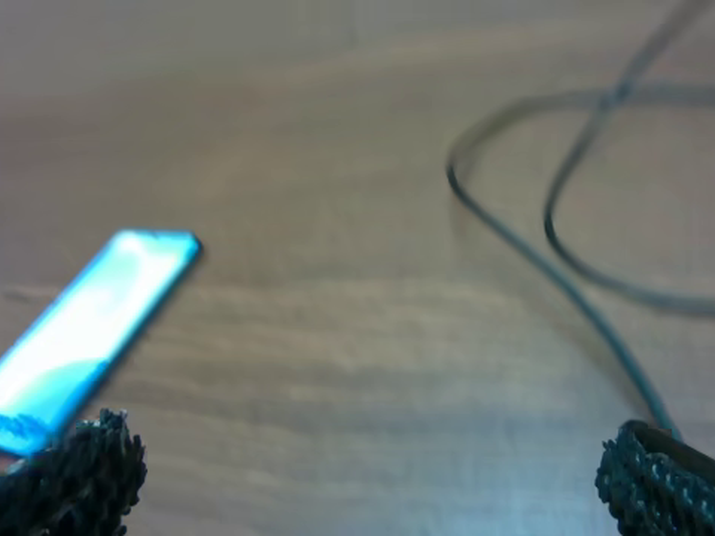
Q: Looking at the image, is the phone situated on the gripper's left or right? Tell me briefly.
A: Left for the phone.
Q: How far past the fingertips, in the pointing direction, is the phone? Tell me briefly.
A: Estimated 4.8 inches.
